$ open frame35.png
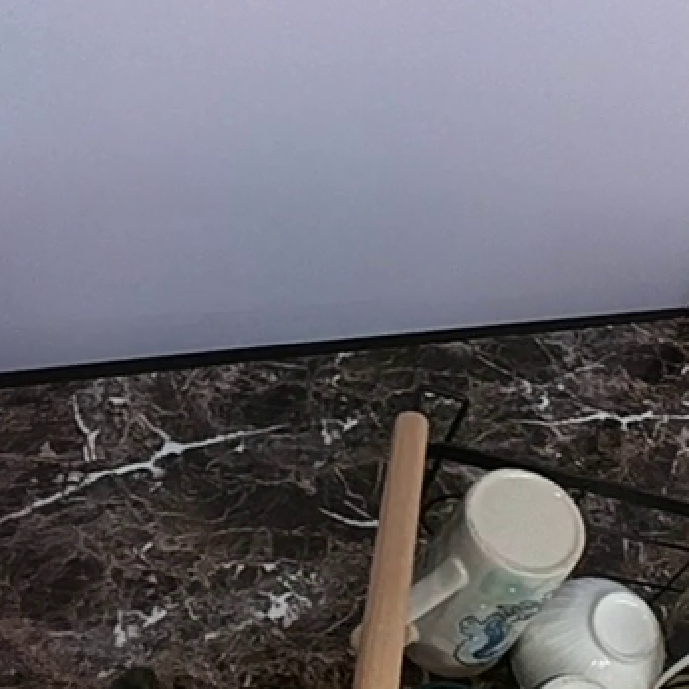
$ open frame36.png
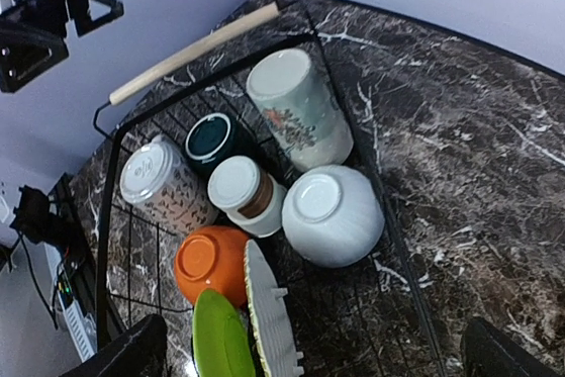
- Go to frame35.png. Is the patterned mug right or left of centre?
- right
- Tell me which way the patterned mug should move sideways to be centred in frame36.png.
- right
